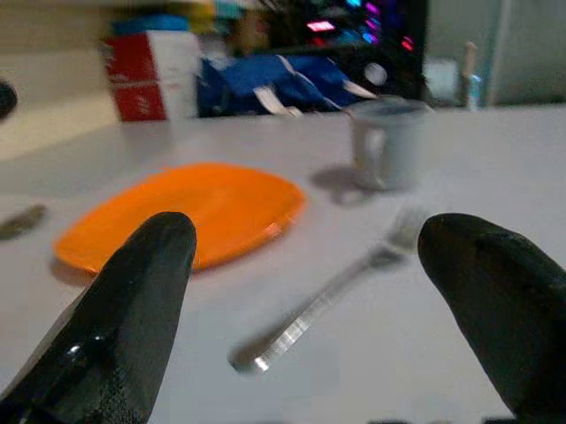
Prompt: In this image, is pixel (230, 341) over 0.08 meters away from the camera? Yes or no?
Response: yes

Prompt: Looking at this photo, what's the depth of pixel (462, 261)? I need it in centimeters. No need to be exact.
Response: about 8 centimeters

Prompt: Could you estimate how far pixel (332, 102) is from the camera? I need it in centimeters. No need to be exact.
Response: about 84 centimeters

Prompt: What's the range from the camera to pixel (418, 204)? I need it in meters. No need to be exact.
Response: about 0.33 meters

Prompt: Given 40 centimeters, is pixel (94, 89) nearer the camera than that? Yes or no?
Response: no

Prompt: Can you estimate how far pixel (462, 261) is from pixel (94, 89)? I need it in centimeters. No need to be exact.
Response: about 96 centimeters

